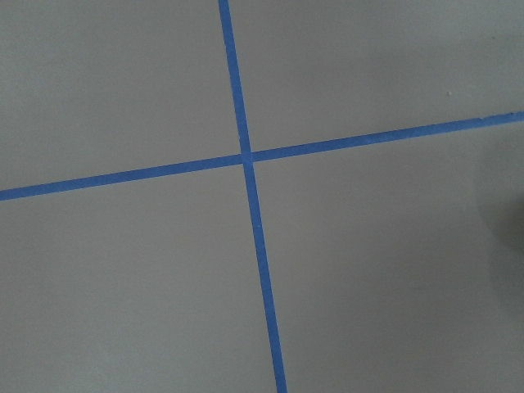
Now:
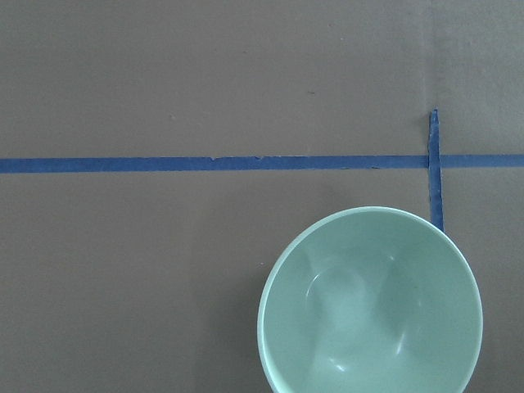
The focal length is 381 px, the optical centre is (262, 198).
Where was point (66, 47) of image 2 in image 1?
[372, 54]
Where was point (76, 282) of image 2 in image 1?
[401, 214]
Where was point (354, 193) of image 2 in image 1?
out of view
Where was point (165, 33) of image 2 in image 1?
[437, 32]
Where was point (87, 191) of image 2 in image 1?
[400, 152]
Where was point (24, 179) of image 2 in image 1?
[359, 150]
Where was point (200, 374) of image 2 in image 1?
[490, 268]
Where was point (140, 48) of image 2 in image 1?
[421, 46]
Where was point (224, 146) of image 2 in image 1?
[488, 109]
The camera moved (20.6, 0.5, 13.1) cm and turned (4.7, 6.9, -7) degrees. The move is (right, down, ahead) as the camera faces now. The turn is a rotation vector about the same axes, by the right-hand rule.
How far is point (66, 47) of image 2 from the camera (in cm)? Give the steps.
Same point in image 1: (372, 54)
Lens distortion: small
Corrected for the turn = (372, 54) rotated by (-4.7, -6.9, 7) degrees = (336, 103)
Disparity in x = 336 - 66 = 270 px
Pixels from centre = 336 - 262 = 74 px
Depth = (focal length × move right - pixels from centre × move ahead) / disparity = (381 × 20.6 - 74 × 13.1) / 270 = (7848.6 - 969.4) / 270 = 6879.2 / 270 = 25.5 cm
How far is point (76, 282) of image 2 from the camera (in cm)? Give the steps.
Same point in image 1: (401, 214)
Lens distortion: small
Corrected for the turn = (401, 214) rotated by (-4.7, -6.9, 7) degrees = (347, 258)
Disparity in x = 347 - 76 = 271 px
Pixels from centre = 347 - 262 = 85 px
Depth = (focal length × move right - pixels from centre × move ahead) / disparity = (381 × 20.6 - 85 × 13.1) / 271 = (7848.6 - 1113.5) / 271 = 6735.1 / 271 = 24.9 cm
